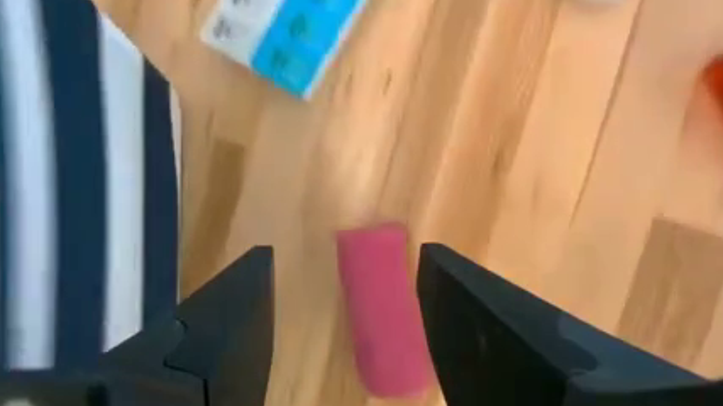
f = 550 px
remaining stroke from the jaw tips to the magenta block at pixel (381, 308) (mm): 191
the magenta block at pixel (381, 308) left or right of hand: right
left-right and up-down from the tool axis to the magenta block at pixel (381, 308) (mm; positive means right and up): 38, -136
